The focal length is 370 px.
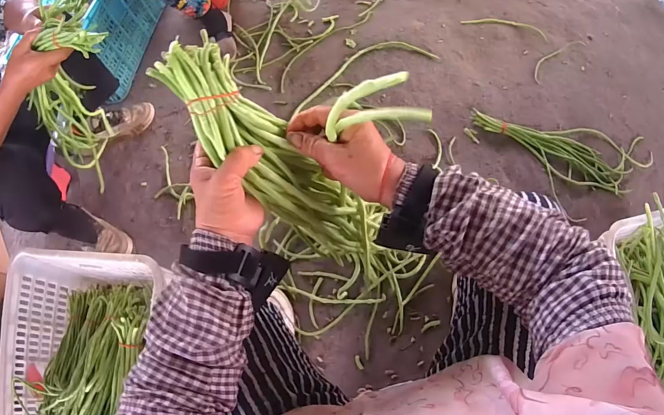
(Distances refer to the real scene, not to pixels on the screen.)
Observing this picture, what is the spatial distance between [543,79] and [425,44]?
350mm

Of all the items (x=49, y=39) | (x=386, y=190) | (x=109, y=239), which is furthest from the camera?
(x=109, y=239)

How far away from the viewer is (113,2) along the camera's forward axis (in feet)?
2.841

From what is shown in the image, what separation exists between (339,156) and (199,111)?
13.3 cm

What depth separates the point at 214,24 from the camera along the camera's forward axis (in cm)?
98.0

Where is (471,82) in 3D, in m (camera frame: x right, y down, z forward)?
(0.376, -0.310, 0.870)

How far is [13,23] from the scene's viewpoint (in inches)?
19.43

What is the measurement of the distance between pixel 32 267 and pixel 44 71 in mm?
424

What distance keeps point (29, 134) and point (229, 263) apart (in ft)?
2.749

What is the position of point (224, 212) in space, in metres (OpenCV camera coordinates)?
(-0.094, 0.005, 0.313)

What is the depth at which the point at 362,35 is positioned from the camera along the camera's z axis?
0.975 m

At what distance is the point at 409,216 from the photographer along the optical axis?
0.329 meters

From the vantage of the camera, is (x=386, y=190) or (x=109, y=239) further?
(x=109, y=239)

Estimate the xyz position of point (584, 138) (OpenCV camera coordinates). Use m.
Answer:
(0.646, -0.143, 0.749)

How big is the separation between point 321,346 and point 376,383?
0.143 metres

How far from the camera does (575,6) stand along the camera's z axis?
0.901 metres

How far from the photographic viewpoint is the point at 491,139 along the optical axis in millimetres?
815

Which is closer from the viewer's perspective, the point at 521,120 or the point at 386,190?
the point at 386,190

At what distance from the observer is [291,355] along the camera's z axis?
0.402 metres

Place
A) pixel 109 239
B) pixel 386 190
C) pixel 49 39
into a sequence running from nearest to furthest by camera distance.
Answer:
pixel 386 190 < pixel 49 39 < pixel 109 239

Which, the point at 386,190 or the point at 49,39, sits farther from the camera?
the point at 49,39

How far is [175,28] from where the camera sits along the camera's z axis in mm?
1072

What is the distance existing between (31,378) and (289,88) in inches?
38.19
